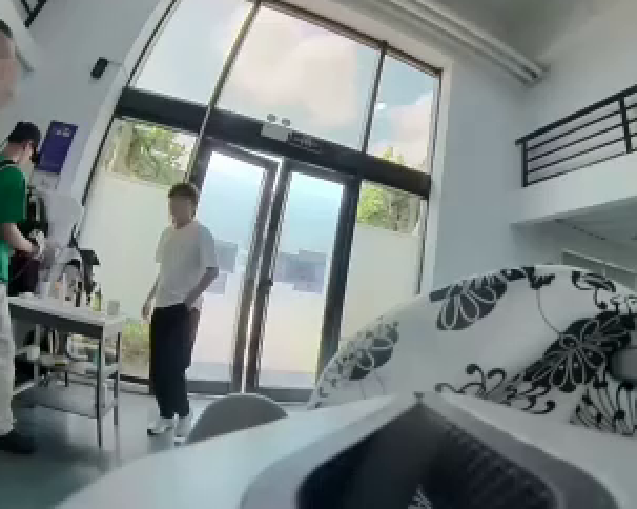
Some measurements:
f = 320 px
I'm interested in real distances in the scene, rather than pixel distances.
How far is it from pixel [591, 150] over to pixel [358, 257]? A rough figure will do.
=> The straight-line distance between pixel [591, 150] and pixel [358, 257] is 3.0 meters.
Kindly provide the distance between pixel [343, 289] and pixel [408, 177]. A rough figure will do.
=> Straight-line distance, pixel [343, 289] to pixel [408, 177]: 1.5 meters.
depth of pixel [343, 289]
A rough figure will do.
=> The camera's distance to pixel [343, 289] comes out to 3.3 meters.
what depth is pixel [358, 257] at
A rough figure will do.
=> Pixel [358, 257] appears at a camera distance of 3.4 meters.
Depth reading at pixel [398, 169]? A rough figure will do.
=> The estimated depth of pixel [398, 169] from the camera is 3.5 meters.
